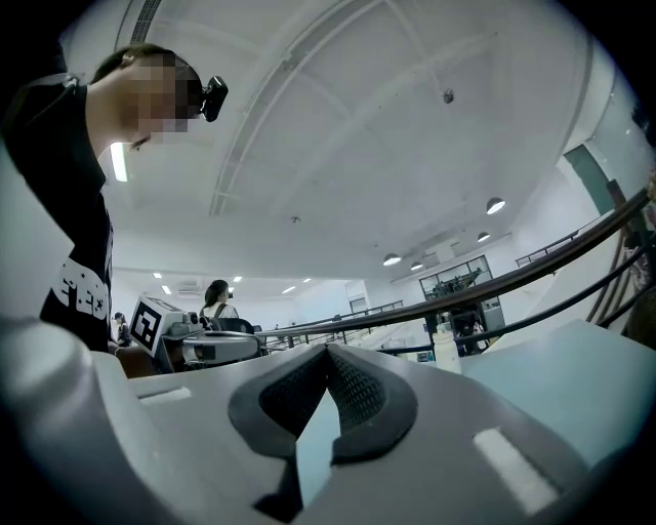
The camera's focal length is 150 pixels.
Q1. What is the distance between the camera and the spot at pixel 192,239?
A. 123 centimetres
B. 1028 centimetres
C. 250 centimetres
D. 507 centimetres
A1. C

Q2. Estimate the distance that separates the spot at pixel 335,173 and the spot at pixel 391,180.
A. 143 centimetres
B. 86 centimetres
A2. A

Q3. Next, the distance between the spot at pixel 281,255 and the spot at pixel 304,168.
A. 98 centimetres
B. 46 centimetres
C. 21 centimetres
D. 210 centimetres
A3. D

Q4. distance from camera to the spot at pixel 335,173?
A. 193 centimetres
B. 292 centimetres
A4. B

